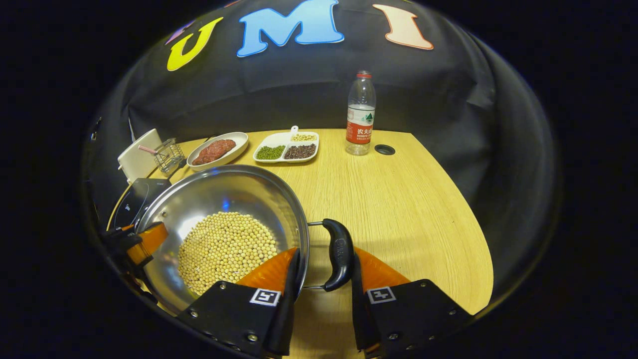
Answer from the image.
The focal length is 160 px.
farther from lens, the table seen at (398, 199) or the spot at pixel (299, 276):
table seen at (398, 199)
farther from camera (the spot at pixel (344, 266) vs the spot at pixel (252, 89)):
spot at pixel (252, 89)
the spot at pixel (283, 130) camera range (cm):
51.0
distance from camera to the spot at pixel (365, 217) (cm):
22.8
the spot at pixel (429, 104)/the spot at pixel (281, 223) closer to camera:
spot at pixel (281, 223)
